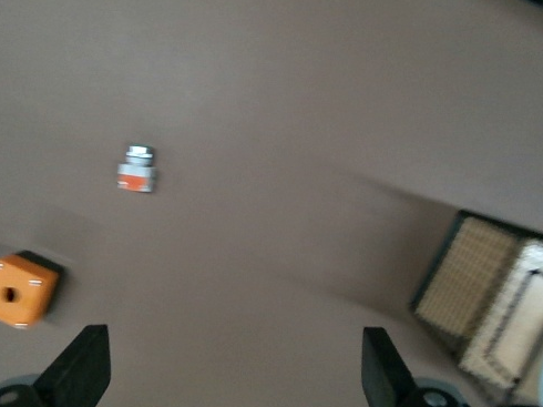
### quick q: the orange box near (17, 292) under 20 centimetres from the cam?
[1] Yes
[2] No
[2] No

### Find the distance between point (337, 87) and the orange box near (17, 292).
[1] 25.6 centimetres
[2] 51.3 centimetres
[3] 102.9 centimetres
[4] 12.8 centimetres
[2] 51.3 centimetres

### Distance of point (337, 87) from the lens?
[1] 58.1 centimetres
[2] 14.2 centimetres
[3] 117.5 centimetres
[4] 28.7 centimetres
[1] 58.1 centimetres

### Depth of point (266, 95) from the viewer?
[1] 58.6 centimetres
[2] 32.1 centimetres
[1] 58.6 centimetres

